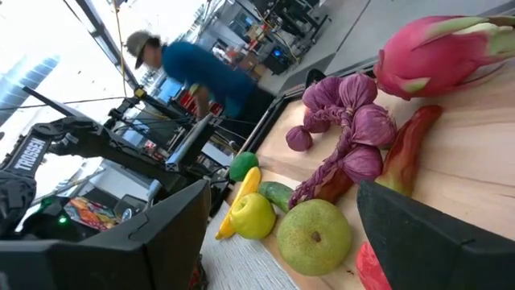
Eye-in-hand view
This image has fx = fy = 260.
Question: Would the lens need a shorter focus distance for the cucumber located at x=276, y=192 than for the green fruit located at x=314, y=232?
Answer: no

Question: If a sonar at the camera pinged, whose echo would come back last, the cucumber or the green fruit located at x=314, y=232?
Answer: the cucumber

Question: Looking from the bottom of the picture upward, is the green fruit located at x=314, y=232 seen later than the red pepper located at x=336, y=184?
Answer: no

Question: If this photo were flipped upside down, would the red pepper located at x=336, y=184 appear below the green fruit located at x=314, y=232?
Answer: yes

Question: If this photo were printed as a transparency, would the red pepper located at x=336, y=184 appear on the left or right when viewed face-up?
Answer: right

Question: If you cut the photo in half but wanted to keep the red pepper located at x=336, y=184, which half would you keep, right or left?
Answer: right

